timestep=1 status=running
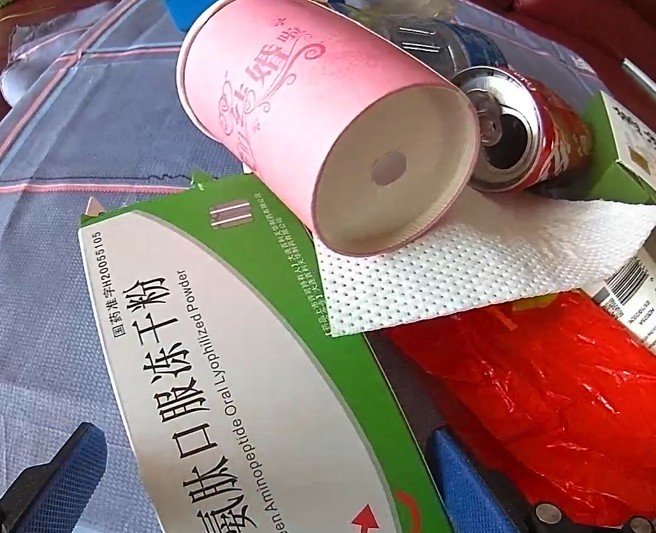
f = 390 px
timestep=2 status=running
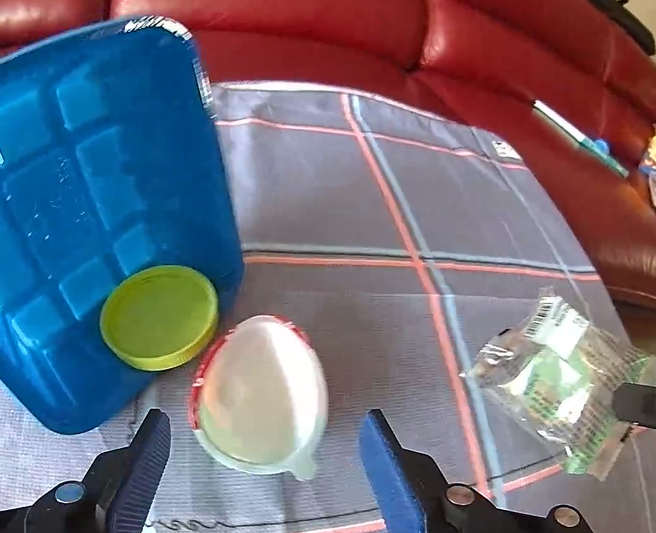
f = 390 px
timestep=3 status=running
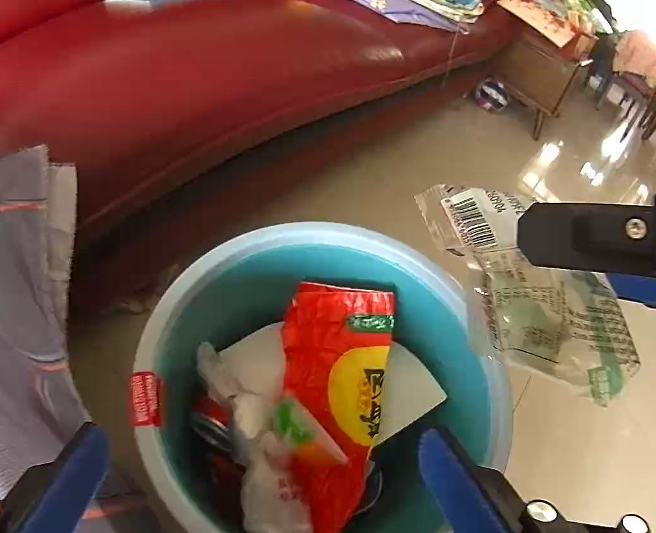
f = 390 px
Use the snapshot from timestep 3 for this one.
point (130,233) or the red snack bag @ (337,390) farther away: Point (130,233).
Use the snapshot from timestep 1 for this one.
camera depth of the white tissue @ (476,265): 0.115 m.
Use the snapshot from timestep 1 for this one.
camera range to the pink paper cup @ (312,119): 0.086 m.
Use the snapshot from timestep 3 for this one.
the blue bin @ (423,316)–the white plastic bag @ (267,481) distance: 0.167 m.
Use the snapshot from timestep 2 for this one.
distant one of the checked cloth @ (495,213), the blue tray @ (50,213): The checked cloth.
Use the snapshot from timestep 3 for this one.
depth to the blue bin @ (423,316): 0.296 m.
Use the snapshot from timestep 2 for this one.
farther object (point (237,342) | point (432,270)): Point (432,270).
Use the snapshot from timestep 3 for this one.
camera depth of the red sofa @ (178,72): 0.436 m.
